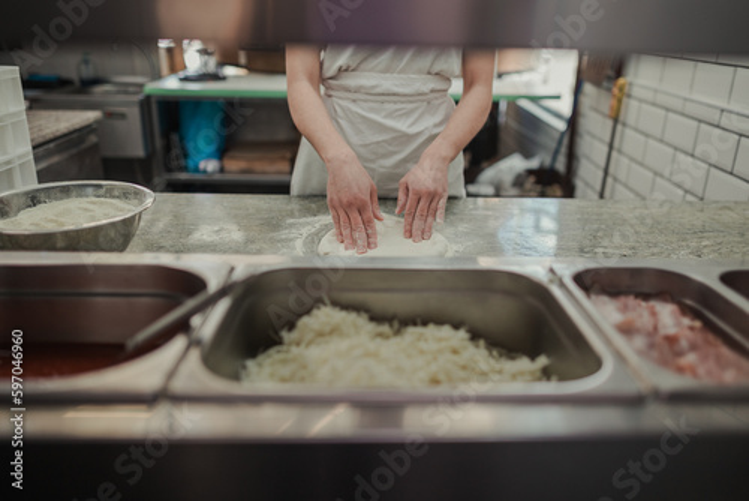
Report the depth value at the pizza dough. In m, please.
about 1.39 meters
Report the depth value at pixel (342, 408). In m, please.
about 0.88 meters
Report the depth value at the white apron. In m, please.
about 1.72 meters
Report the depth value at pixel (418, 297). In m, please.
about 1.11 meters
